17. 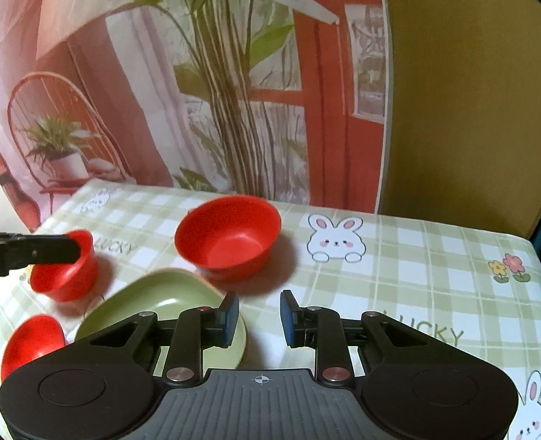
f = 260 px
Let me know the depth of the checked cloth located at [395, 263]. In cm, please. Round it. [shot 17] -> 28 cm.
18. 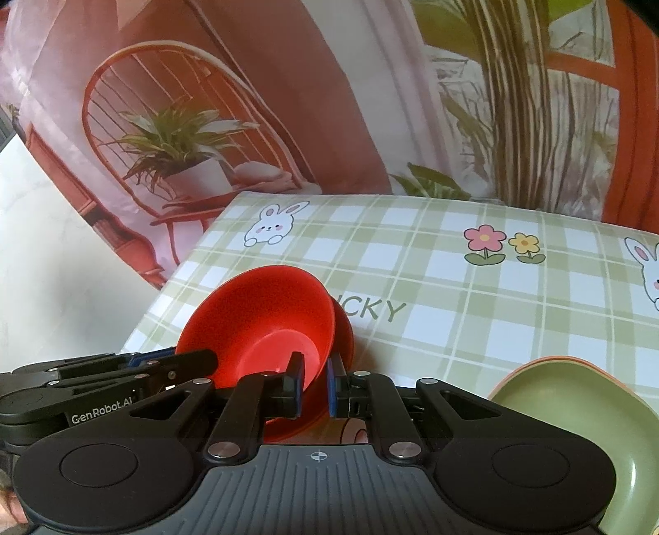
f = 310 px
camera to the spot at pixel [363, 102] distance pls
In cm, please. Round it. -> 29 cm.
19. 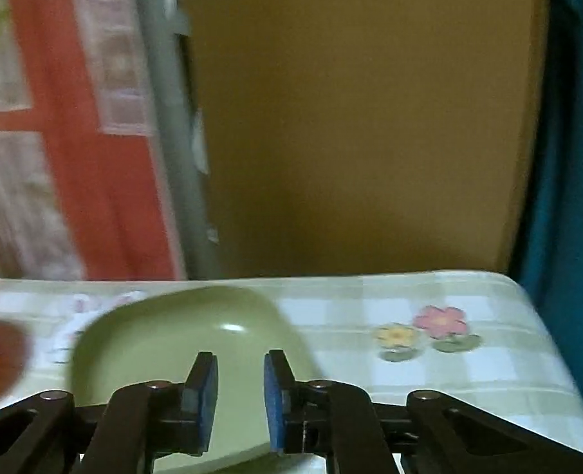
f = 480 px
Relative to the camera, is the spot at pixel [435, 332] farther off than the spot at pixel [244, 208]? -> Nope.
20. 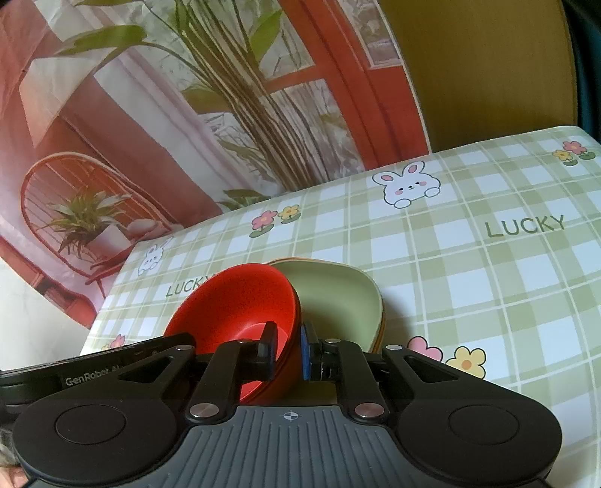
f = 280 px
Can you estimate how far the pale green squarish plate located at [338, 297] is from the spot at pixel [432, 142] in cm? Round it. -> 30 cm.
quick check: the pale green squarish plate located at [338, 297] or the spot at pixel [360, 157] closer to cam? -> The pale green squarish plate located at [338, 297].
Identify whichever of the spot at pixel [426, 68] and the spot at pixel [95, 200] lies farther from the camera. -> The spot at pixel [95, 200].
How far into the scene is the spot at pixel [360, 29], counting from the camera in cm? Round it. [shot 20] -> 25 cm.
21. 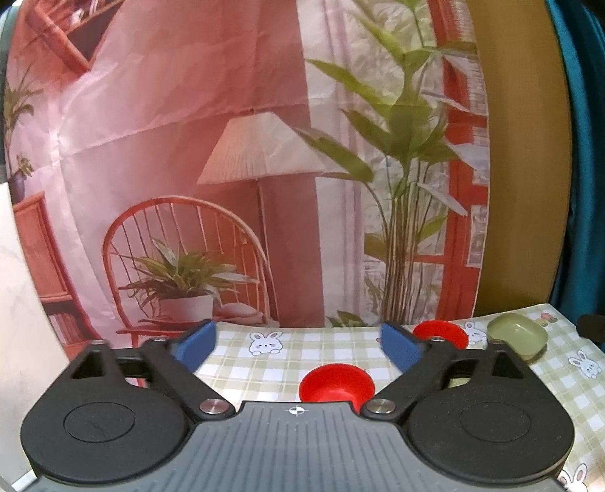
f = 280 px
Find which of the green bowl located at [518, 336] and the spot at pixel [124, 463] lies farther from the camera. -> The green bowl located at [518, 336].
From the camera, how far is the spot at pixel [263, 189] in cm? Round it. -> 51 cm.
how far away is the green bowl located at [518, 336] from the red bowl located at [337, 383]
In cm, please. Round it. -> 45 cm.
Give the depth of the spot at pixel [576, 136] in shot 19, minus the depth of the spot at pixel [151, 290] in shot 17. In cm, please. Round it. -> 6 cm.
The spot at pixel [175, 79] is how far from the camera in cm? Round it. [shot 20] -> 32 cm.
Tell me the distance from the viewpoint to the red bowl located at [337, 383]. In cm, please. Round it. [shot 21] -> 43 cm.
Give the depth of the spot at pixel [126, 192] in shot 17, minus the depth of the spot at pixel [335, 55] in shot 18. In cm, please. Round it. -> 23 cm.
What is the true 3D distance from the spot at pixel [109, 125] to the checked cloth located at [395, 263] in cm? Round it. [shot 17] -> 55 cm.
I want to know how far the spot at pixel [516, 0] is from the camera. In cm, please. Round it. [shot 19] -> 30 cm.
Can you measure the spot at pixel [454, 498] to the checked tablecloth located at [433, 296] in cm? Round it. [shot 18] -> 22 cm.
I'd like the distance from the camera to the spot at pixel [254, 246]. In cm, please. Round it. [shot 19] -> 49 cm.
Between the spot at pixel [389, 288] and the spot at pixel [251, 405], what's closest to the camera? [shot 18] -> The spot at pixel [251, 405].
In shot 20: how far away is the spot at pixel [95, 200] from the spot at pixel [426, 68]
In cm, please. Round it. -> 66 cm.
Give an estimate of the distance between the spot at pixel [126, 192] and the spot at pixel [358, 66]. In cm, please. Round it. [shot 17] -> 46 cm.
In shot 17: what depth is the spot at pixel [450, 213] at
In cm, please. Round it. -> 38 cm.
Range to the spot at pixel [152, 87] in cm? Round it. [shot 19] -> 35 cm.
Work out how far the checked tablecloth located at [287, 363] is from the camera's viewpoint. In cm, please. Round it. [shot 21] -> 53 cm.
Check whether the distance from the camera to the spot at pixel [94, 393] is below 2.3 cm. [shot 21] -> Nope.
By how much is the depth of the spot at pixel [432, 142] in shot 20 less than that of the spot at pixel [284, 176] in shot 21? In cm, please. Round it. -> 14 cm.
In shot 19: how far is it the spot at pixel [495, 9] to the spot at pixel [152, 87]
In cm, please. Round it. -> 27 cm.
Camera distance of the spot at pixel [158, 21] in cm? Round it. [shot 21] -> 38 cm.
